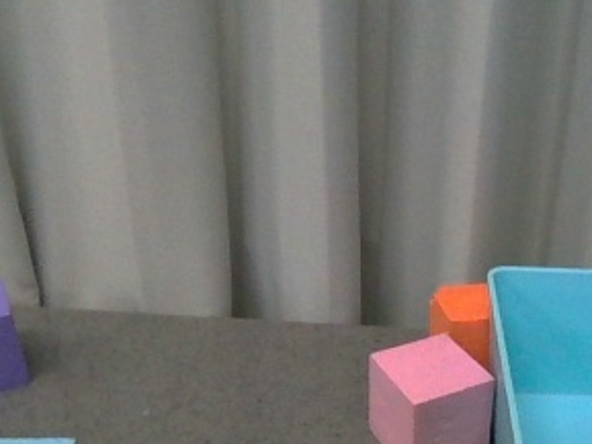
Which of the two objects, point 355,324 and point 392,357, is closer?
point 392,357

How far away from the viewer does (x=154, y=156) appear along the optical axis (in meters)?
0.642

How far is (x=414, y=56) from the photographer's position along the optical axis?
0.640 meters

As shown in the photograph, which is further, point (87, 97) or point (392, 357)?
point (87, 97)

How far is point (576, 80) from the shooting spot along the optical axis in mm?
651

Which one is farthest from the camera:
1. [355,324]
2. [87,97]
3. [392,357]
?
[355,324]

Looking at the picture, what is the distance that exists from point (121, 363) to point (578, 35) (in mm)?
438

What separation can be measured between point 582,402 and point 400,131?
0.840ft

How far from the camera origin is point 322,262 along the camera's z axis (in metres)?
0.676

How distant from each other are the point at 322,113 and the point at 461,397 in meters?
0.245

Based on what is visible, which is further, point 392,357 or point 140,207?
point 140,207

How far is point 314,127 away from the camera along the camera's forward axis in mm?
629

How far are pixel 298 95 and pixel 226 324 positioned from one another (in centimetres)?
20.2

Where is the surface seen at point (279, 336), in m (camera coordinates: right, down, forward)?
(-0.013, 0.095, 0.671)

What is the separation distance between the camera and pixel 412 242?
69.8 cm

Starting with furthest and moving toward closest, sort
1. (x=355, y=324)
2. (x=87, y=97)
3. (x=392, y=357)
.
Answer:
(x=355, y=324)
(x=87, y=97)
(x=392, y=357)

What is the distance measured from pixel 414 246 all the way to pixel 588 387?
7.65 inches

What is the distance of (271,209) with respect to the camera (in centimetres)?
68.2

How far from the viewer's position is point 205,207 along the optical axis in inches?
26.39

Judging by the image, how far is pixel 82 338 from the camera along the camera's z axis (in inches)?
26.63

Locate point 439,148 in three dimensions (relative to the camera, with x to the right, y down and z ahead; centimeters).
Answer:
(11.5, -5.8, 65.5)

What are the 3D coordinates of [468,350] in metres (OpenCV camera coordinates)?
(0.122, 0.091, 0.563)

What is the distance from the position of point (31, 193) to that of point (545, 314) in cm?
43.0
